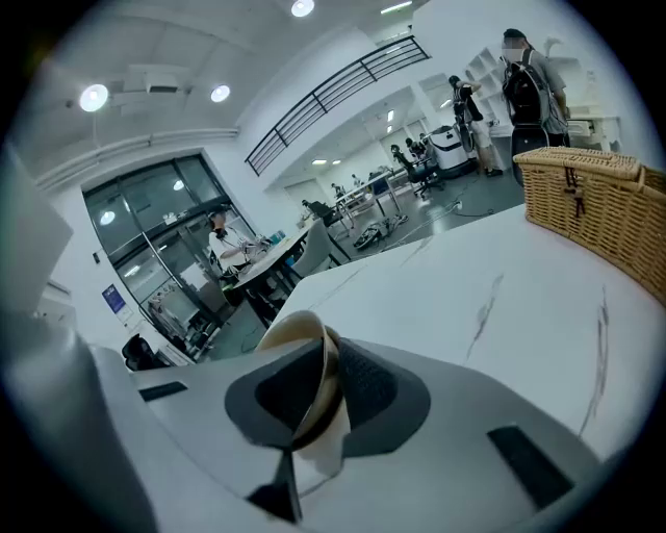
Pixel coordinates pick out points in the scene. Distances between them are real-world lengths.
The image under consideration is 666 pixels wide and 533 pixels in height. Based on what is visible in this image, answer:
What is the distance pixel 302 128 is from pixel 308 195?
285.7 cm

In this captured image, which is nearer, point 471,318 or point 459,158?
point 471,318

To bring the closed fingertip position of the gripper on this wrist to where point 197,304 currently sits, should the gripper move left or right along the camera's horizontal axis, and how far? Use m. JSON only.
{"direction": "left", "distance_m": 2.964}

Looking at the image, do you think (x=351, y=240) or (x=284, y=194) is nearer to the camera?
(x=351, y=240)

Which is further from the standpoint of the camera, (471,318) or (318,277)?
(318,277)

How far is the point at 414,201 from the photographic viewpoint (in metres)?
2.729

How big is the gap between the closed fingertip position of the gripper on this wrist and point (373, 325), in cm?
10.2

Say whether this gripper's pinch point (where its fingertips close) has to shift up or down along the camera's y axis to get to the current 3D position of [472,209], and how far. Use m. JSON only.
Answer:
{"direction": "up", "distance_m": 0.690}

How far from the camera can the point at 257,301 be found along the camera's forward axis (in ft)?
4.871

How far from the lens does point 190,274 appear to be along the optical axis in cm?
280.5

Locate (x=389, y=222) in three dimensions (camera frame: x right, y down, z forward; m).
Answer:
(0.853, -0.624, 2.259)

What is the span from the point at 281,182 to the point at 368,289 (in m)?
6.197

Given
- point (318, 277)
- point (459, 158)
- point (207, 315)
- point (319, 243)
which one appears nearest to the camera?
point (318, 277)

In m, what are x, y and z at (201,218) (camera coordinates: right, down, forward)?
(-3.412, -1.177, 3.284)

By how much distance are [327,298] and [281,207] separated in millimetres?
6000

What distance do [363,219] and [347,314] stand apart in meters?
3.761

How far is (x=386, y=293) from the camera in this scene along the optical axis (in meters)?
0.222

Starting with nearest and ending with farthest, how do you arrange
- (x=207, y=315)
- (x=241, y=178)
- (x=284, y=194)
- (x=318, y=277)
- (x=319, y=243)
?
1. (x=318, y=277)
2. (x=319, y=243)
3. (x=207, y=315)
4. (x=241, y=178)
5. (x=284, y=194)

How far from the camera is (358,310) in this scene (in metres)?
0.222

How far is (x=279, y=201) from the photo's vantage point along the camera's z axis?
5530mm

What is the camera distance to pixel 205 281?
3037 millimetres

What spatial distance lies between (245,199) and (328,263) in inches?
177.22

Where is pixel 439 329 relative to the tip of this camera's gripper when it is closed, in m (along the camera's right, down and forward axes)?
(0.115, 0.014, 0.029)

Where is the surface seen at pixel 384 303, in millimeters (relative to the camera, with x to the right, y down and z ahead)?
(70, 55, 207)

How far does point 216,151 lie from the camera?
3694 mm

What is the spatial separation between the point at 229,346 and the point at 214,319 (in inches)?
49.83

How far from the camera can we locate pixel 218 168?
145.40 inches
